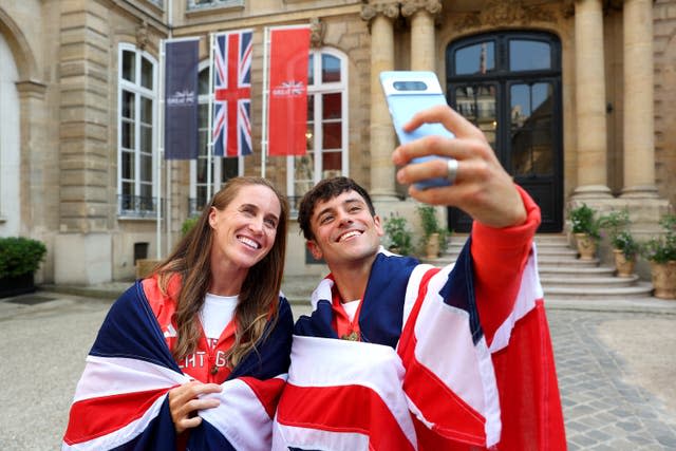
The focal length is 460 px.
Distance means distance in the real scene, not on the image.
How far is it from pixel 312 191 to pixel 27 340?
6253 mm

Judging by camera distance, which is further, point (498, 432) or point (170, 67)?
point (170, 67)

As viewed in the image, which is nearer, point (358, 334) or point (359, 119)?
point (358, 334)

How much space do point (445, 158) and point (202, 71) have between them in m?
14.8

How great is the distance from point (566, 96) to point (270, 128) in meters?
7.38

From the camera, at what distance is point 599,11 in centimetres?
1019

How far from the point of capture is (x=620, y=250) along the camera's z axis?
363 inches

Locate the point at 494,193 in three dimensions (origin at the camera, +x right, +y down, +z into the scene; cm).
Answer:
(34, -7, 99)

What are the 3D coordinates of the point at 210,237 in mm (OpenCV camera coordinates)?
(-618, 56, 2234)

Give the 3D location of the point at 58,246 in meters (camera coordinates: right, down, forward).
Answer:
(-6.63, 0.50, 10.91)

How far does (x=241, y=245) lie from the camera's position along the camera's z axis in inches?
79.4

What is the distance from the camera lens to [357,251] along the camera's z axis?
1938 mm

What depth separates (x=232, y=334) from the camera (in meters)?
2.01

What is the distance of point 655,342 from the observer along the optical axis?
596 cm

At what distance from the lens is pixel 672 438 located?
11.0 feet

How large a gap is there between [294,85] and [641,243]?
27.5 feet

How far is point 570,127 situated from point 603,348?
7.35 meters

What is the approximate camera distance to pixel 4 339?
6480 millimetres

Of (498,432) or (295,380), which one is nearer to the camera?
(498,432)

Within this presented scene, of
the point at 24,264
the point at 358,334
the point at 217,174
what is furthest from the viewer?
the point at 217,174

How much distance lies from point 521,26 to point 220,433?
12603 mm

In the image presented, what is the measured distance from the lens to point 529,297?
48.5 inches

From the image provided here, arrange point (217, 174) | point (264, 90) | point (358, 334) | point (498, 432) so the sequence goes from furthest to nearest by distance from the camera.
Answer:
1. point (217, 174)
2. point (264, 90)
3. point (358, 334)
4. point (498, 432)
